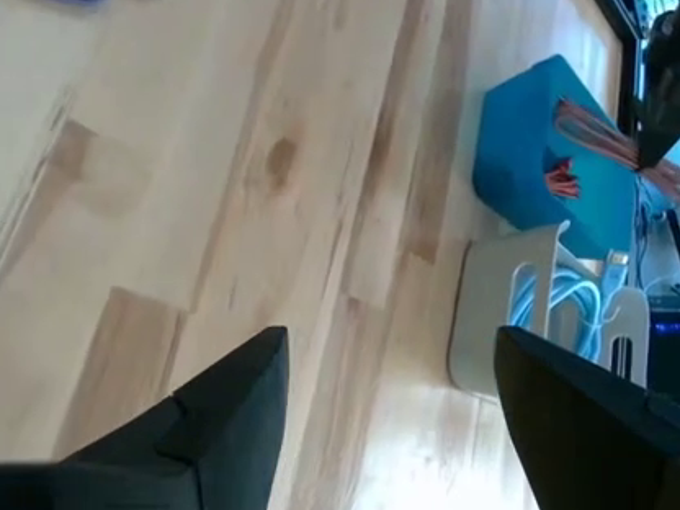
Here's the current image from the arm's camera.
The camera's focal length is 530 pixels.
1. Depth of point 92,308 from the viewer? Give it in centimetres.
Approximately 23.3 centimetres.
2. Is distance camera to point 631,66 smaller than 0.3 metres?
nope
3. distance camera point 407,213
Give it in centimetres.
Maybe 38.6 centimetres.
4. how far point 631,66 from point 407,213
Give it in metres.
0.538 metres
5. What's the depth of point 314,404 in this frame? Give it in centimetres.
The camera is 31.4 centimetres from point 314,404.
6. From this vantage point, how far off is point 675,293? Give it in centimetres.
301.7 centimetres, roughly.
